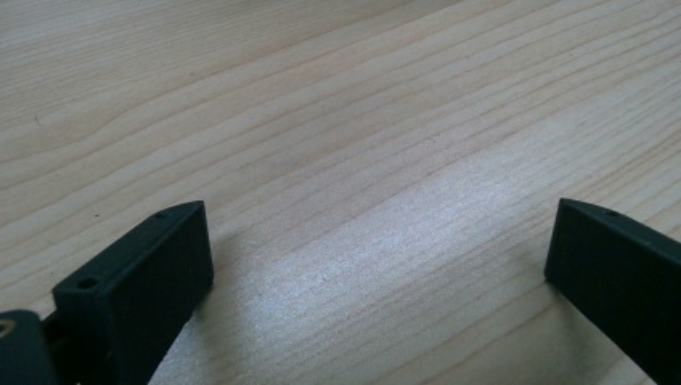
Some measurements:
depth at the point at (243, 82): 178 millimeters.
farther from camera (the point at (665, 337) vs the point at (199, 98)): The point at (199, 98).
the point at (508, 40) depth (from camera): 189 millimeters.
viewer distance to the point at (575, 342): 123 millimeters.
